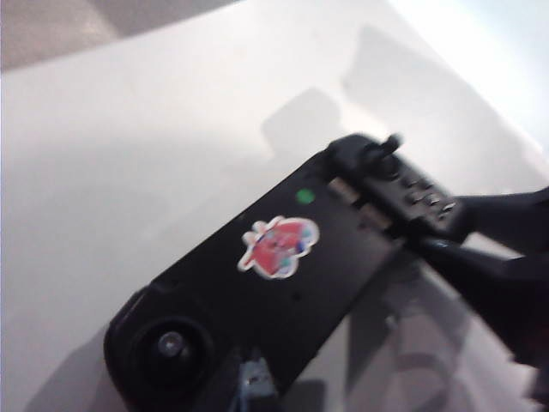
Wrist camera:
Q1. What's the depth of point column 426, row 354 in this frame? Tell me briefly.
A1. About 10.0 in.

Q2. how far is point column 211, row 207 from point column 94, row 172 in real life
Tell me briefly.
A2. Approximately 2.7 in.

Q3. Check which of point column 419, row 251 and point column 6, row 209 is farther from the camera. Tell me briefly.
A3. The farther one is point column 419, row 251.

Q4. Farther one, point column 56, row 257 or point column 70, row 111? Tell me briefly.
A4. Point column 70, row 111 is the farther one.

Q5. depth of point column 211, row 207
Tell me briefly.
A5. The depth is 9.6 in.

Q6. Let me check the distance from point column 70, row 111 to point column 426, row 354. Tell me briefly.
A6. Roughly 10.6 in in a straight line.

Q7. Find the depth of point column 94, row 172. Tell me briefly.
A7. It's about 8.9 in away.

